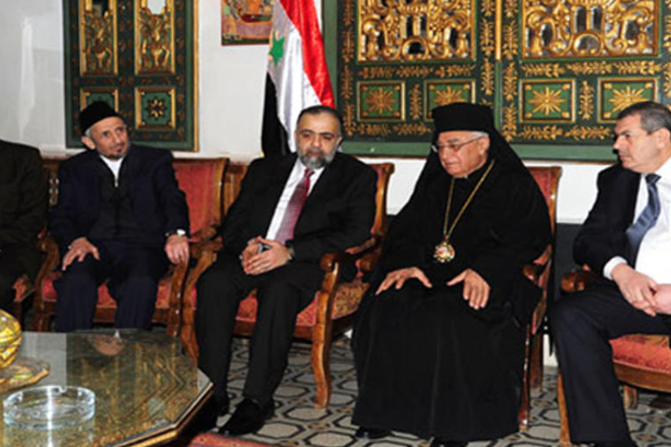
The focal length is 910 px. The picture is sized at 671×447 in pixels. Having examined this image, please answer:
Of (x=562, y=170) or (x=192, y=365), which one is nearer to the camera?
(x=192, y=365)

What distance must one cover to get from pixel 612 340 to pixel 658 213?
1.70ft

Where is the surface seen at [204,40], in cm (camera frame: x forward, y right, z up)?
(532, -77, 107)

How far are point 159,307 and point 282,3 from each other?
1819 mm

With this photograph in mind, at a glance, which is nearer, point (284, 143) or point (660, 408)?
point (660, 408)

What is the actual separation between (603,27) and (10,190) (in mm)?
3017

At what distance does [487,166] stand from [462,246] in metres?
0.38

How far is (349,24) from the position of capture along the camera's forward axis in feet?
16.0

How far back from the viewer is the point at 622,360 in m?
3.15

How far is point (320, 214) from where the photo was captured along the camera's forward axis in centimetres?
414

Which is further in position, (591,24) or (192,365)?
(591,24)

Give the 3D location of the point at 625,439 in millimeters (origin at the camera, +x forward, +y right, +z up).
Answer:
(3064, 983, -734)

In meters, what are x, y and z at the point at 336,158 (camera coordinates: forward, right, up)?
(4.27, 0.00, 0.31)

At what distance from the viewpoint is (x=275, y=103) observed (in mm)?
4882

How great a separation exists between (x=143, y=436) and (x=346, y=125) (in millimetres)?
3087

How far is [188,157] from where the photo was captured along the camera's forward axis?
5150 millimetres

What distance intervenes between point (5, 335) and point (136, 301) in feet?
5.14

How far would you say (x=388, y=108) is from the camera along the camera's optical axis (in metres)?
4.82

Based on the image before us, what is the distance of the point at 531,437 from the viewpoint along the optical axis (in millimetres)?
3493

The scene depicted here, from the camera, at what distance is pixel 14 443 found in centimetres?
202

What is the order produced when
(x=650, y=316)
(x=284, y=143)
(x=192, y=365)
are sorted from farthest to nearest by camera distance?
(x=284, y=143), (x=650, y=316), (x=192, y=365)

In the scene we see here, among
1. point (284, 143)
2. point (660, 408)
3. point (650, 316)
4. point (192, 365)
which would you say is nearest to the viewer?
point (192, 365)

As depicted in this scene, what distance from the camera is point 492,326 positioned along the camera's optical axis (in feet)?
11.3
